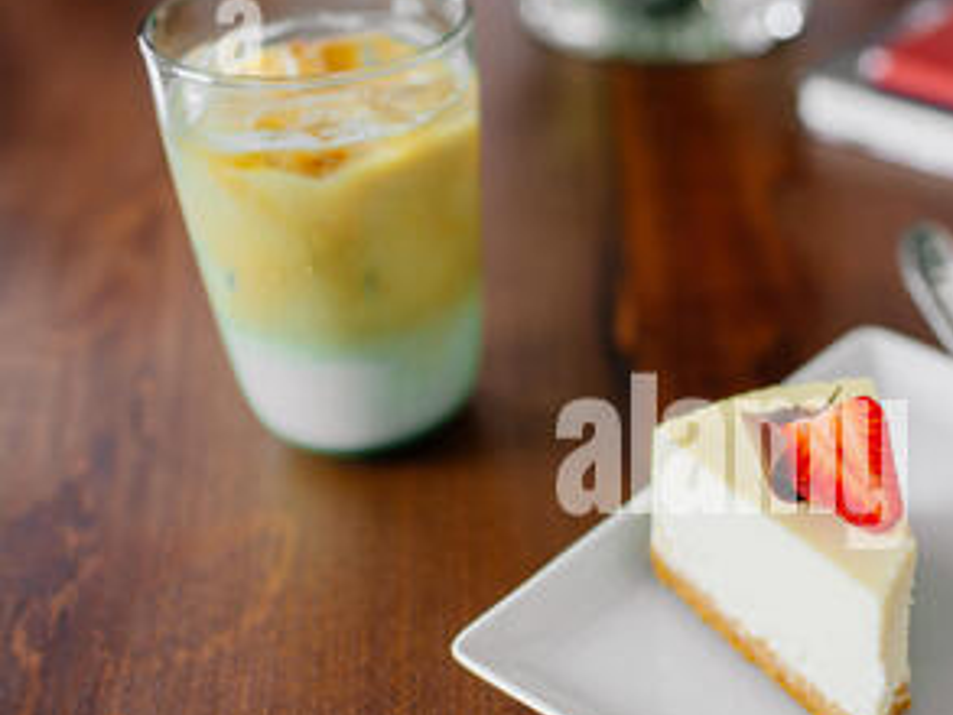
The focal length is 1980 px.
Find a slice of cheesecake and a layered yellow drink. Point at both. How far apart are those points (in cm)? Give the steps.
Slice of cheesecake: at (795, 544), depth ≈ 50.1 cm
Layered yellow drink: at (339, 232), depth ≈ 53.8 cm
Gap in the image plane ≈ 14.8 cm
Depth gap = 53.8 - 50.1 = 3.7 cm
Total distance = √(gap in the image plane² + depth gap²) = √(14.8² + 3.7²) = 15.3 cm
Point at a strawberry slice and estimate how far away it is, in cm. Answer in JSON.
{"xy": [844, 463], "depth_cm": 50.8}
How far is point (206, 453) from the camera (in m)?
0.60
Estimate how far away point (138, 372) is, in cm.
63.1
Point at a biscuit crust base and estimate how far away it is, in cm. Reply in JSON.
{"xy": [788, 674], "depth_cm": 51.5}
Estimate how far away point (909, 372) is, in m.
0.61
